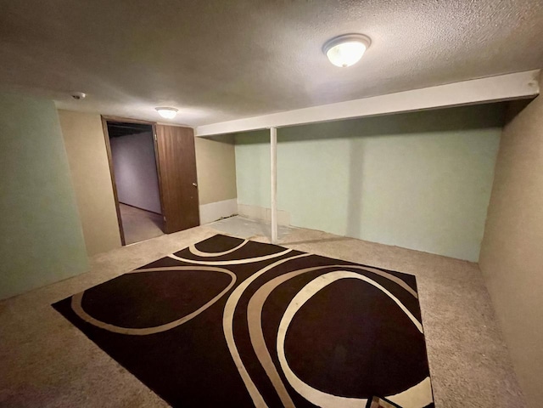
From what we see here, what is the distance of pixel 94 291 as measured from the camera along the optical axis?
8.16ft

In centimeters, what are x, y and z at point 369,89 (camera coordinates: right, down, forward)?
(112, -130, 237)

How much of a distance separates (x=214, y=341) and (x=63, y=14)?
7.68ft

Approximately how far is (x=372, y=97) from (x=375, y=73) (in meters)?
0.81

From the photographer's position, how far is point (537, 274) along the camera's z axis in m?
1.41

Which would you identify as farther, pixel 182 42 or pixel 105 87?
pixel 105 87

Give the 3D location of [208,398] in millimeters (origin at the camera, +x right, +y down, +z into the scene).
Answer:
(-408, 1250, 1339)

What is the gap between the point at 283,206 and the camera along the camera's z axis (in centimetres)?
489

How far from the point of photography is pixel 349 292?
238cm

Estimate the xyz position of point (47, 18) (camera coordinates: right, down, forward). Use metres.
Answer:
(-1.21, -1.00, 1.12)

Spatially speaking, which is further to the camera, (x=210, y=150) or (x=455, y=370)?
(x=210, y=150)

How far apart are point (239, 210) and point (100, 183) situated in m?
3.16

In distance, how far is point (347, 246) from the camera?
363 cm

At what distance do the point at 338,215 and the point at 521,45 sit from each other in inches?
121

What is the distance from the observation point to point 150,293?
2420 millimetres

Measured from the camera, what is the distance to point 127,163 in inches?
262

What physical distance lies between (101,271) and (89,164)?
1698 mm

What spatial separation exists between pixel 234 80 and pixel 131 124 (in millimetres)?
3286

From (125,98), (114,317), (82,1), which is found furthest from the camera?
(125,98)

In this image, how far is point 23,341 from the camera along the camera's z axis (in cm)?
179

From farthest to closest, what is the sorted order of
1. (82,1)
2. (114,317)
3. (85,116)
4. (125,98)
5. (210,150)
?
(210,150) > (85,116) > (125,98) > (114,317) > (82,1)

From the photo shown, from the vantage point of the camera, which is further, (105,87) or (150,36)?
(105,87)

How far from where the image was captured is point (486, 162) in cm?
280
